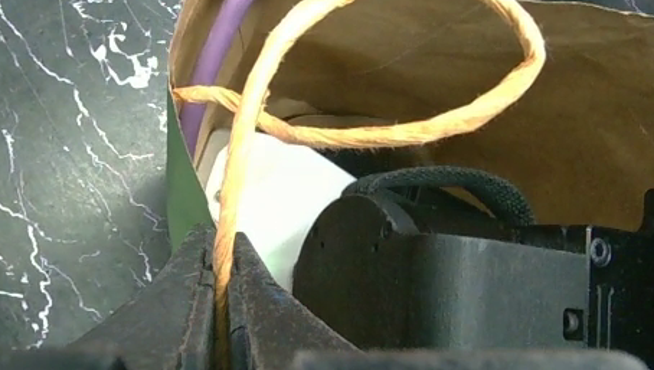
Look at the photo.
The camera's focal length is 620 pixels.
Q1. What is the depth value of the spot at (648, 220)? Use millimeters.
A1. 191 millimeters

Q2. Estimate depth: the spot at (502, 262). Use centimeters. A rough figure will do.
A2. 16 centimeters

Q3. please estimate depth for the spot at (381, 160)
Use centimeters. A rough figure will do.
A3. 32 centimeters

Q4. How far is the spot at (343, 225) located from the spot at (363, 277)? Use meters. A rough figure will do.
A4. 0.02 meters

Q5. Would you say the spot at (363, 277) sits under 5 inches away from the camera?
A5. no

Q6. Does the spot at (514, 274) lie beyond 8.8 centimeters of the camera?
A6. yes

